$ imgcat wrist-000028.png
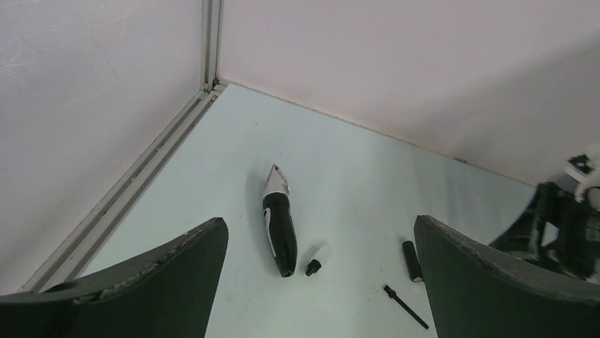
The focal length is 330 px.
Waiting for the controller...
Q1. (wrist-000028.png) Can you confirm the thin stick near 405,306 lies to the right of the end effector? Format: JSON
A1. {"value": true}

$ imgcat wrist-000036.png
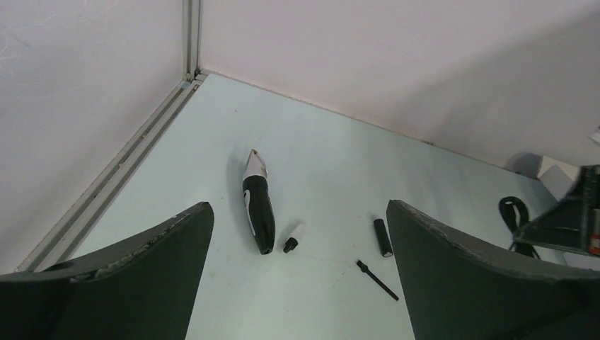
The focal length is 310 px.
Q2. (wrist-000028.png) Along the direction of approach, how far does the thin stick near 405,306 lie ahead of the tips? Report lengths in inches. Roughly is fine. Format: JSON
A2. {"value_in": 3}

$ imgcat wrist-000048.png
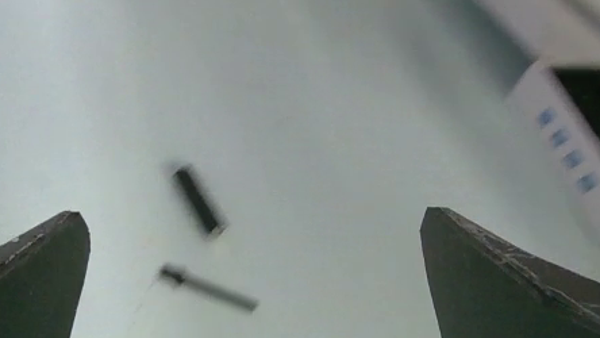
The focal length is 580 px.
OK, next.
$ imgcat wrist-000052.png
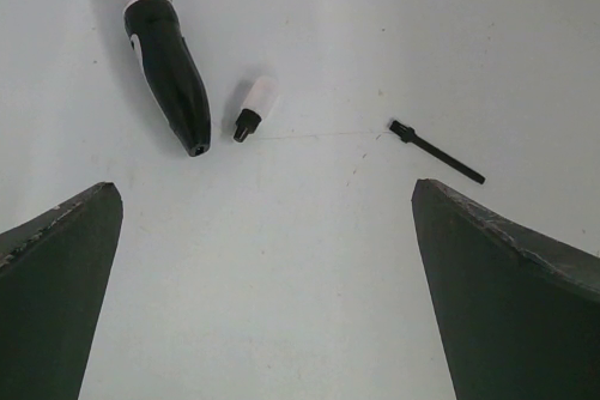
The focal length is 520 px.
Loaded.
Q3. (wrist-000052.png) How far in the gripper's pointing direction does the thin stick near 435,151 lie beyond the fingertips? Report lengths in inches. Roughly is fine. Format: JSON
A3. {"value_in": 6}

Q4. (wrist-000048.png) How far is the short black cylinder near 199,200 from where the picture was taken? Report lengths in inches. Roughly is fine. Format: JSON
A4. {"value_in": 20}

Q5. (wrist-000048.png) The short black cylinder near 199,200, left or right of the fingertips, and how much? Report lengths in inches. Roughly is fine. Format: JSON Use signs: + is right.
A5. {"right_in": -2}

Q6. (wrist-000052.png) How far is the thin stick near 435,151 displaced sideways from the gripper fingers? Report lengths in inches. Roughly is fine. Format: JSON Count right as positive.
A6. {"right_in": 5}

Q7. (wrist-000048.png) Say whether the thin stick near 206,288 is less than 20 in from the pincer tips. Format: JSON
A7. {"value": true}

